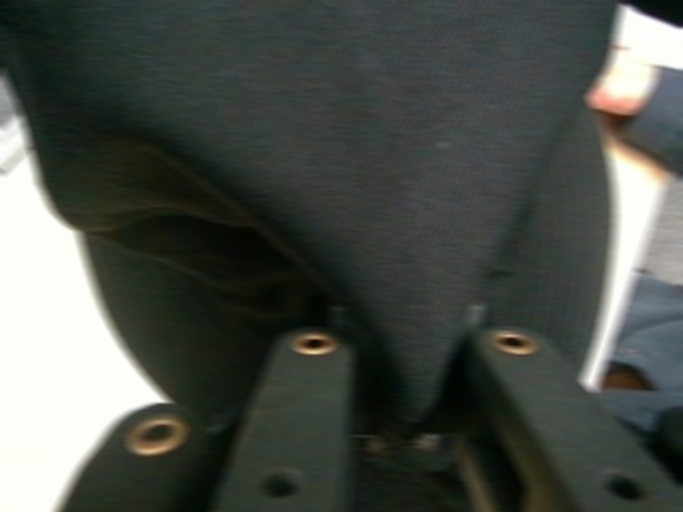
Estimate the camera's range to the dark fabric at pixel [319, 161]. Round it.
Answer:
7cm.
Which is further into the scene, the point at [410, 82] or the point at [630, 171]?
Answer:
The point at [630, 171].
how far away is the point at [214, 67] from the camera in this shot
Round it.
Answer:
7cm.
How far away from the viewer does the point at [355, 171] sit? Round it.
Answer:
7cm.
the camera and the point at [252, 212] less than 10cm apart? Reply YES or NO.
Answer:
YES.
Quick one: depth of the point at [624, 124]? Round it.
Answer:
51cm.
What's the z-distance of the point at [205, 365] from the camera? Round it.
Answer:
15cm.
